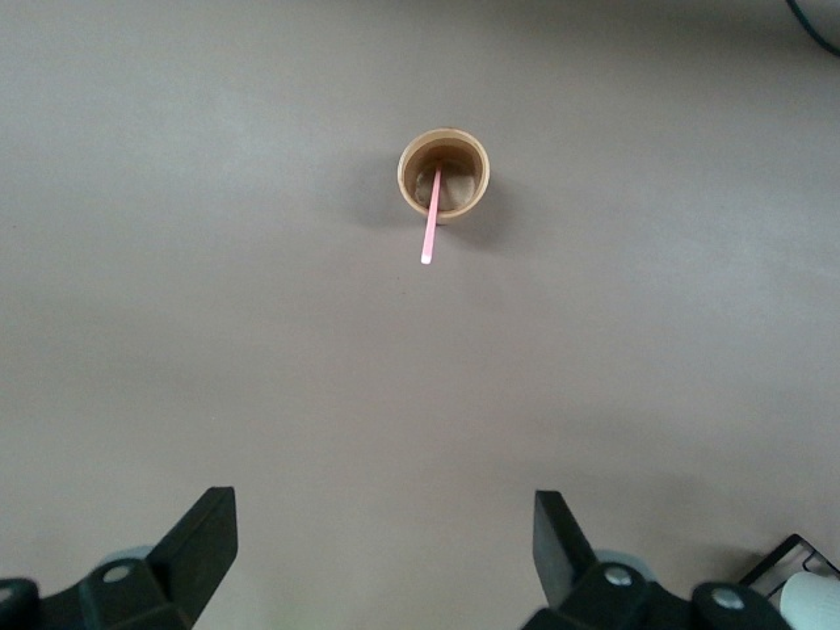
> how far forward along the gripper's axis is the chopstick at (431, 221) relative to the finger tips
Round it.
0.30 m
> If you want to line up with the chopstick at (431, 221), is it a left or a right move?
right
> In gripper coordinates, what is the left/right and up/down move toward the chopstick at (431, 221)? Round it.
right 0.02 m, then up 0.11 m
